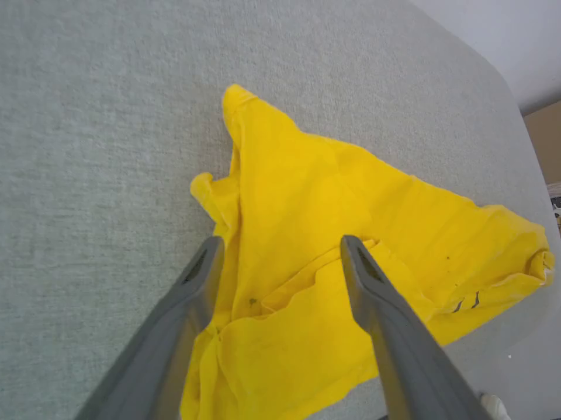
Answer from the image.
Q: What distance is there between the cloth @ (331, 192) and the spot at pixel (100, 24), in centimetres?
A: ~15.0 cm
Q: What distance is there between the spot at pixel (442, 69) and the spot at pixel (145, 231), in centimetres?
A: ~37.6 cm
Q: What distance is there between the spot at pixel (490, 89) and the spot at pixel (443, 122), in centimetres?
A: ~21.6 cm
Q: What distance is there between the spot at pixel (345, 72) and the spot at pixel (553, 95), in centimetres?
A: ~109.5 cm
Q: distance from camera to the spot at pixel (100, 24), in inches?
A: 5.7 in from the camera.
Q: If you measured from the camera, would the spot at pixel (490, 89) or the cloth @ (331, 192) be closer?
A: The cloth @ (331, 192) is nearer.
